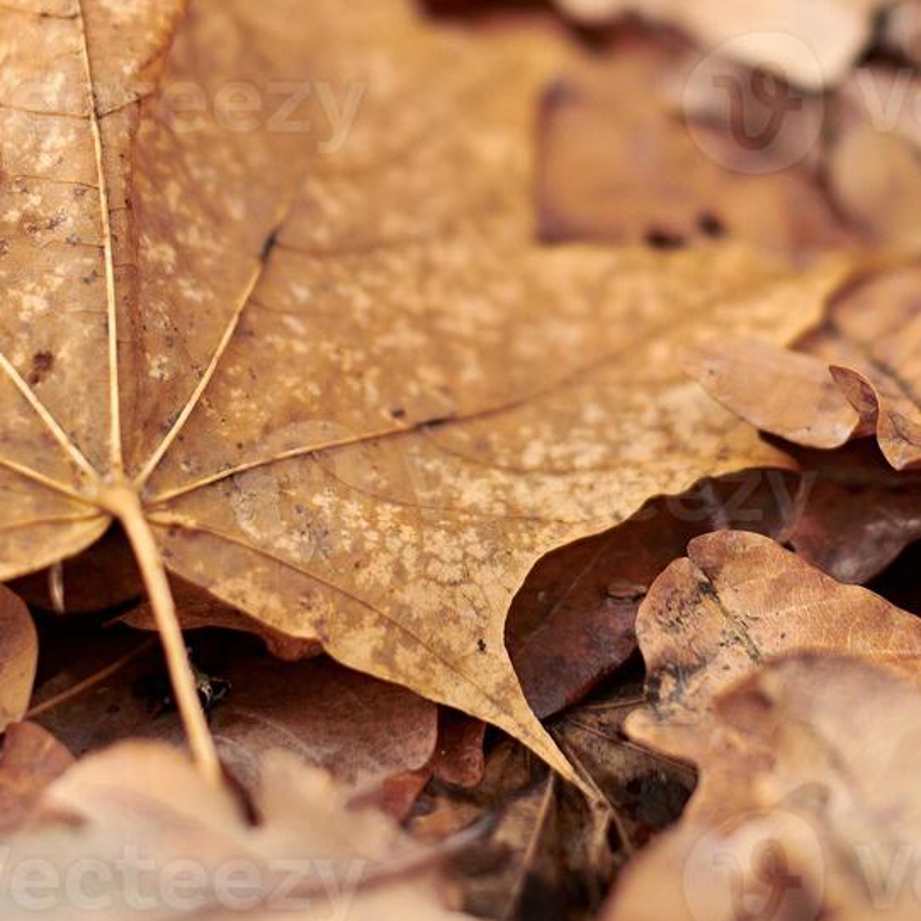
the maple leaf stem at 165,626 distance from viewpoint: 19 cm
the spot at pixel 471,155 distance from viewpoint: 27 cm
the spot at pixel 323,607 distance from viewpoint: 20 cm
